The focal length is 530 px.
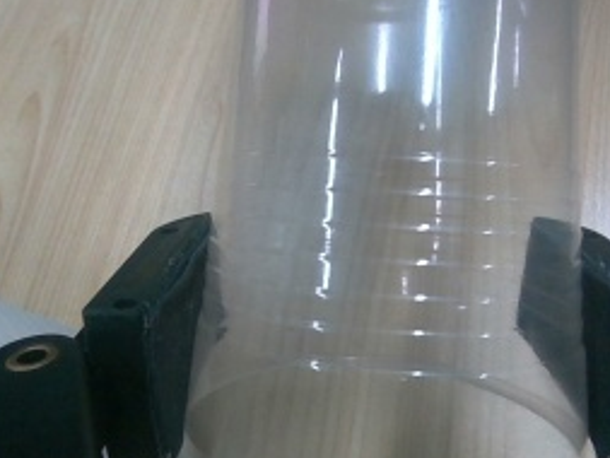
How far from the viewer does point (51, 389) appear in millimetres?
63

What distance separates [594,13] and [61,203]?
0.742ft

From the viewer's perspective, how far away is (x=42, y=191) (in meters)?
0.22

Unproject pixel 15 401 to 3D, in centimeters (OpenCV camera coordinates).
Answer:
(-3.3, 2.0, 6.1)

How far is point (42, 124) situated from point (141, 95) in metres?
0.05

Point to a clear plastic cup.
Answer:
[401, 261]

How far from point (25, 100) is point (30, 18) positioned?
2.14 inches

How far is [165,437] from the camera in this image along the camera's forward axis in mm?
76

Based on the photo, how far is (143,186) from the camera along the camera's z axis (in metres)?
0.21

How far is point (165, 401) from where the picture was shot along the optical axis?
0.08 m

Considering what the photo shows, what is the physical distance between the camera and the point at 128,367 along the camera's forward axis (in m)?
0.07

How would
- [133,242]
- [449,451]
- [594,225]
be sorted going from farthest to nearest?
1. [133,242]
2. [594,225]
3. [449,451]

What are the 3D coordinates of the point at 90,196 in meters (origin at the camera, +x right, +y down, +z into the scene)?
(-0.087, -0.013, 0.216)

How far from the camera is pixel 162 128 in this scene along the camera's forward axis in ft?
0.73

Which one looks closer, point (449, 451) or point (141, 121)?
point (449, 451)

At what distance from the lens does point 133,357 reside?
71 millimetres

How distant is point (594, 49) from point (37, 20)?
0.848ft

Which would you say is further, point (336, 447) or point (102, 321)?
point (336, 447)
